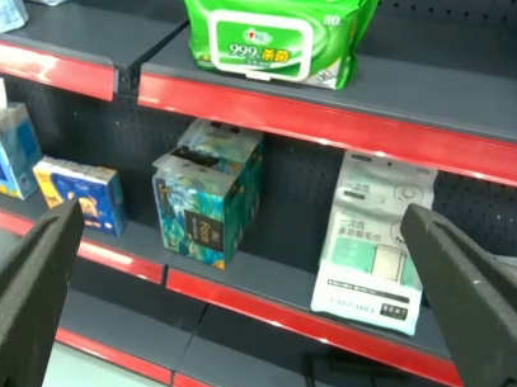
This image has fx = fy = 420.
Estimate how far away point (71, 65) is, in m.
0.51
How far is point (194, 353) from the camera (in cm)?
99.9
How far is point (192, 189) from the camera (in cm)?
64.9
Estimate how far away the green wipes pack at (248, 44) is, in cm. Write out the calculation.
Real size ~ 18.4 cm
Edge pixels: (189, 44), (358, 44)
Size in the image = 358 - 189 = 169 px
Depth = focal length * real size / size in the image = 420 * 18.4 / 169 = 45.7 cm
